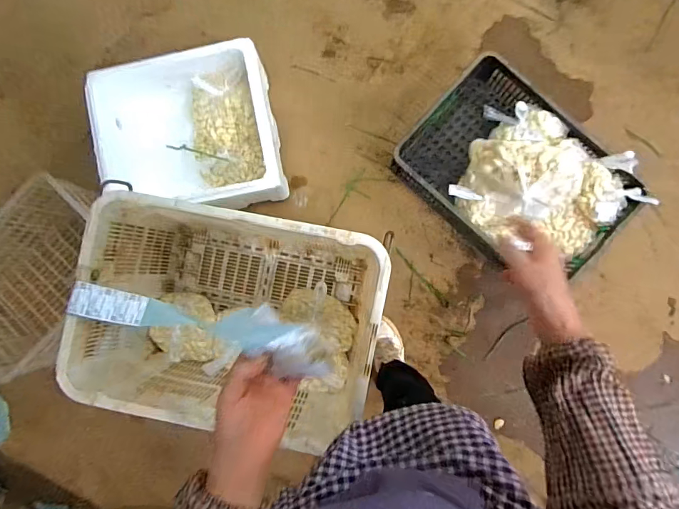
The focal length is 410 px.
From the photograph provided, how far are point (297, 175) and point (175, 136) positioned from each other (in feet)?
1.68

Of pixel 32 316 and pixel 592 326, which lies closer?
pixel 592 326

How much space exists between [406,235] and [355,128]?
396 millimetres

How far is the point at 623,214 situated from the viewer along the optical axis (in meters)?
1.13

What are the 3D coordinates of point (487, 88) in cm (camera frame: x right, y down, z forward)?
(45.0, -50.6, 124.2)

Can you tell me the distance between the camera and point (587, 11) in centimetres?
128.4

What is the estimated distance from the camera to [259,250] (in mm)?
1342

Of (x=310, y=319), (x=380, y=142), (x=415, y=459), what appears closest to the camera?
(x=415, y=459)

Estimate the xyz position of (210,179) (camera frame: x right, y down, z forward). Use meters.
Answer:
(-0.408, -0.237, 1.290)

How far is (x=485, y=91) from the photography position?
1249mm

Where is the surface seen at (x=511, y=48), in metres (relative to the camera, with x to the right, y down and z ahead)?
(0.551, -0.661, 1.309)

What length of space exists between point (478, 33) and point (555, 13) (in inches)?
9.61

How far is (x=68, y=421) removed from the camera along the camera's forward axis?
4.479ft

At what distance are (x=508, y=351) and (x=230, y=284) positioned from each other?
89.2cm

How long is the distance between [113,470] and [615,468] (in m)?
1.36

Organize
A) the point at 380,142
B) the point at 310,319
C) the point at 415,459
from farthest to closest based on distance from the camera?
the point at 380,142
the point at 310,319
the point at 415,459

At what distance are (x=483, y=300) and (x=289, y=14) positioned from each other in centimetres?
113.1

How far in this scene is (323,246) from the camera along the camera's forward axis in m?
1.32

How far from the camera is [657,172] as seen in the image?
1.26m

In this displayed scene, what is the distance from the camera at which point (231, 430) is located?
0.37 m

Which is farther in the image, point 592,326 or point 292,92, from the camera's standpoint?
point 292,92

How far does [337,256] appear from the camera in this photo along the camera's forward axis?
131.2cm

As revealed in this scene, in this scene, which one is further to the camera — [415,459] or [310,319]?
[310,319]
